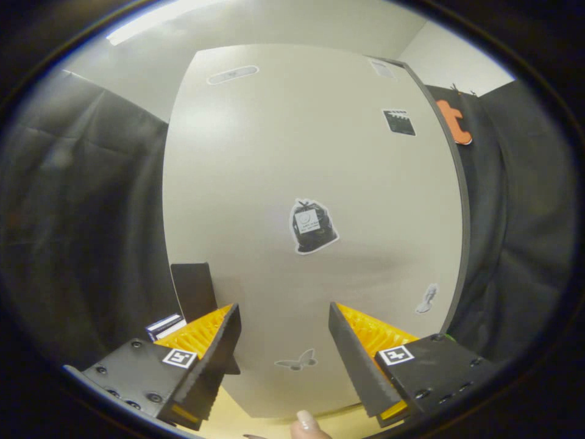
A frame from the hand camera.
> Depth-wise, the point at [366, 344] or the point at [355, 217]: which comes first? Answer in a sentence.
I'd say the point at [366, 344].
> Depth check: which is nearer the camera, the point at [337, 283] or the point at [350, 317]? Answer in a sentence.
The point at [350, 317] is in front.
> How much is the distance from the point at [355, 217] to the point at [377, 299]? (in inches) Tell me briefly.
roughly 3.7 in
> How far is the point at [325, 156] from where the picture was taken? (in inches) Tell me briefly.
6.8 in.
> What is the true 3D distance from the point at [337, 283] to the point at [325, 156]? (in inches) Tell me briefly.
Close to 5.2 in.
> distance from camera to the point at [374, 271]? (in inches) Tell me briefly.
Maybe 6.6 in.
